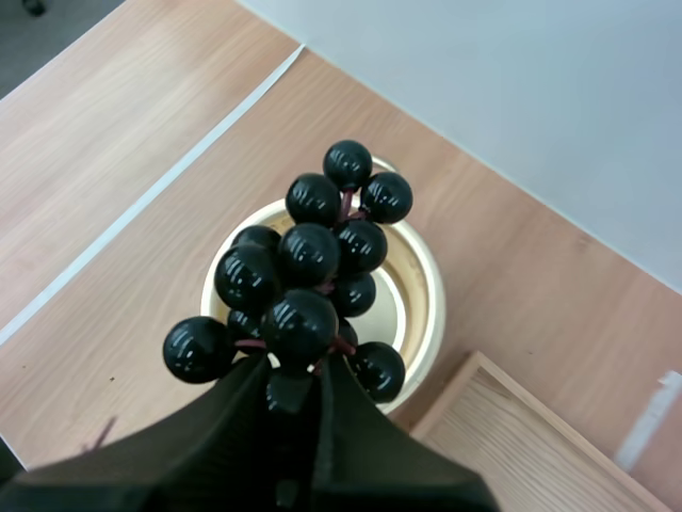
| which nearer the point at [500, 186] vs the pot at [421, 309] | pot at [421, 309] |
| the point at [261, 41] camera distance (cm) | 46 |
| distance from camera to the point at [662, 389] (cm) | 32 |
| the point at [624, 124] range from camera (cm) | 26 |
| sensor-to-point at [223, 22] distance (cm) | 47 |
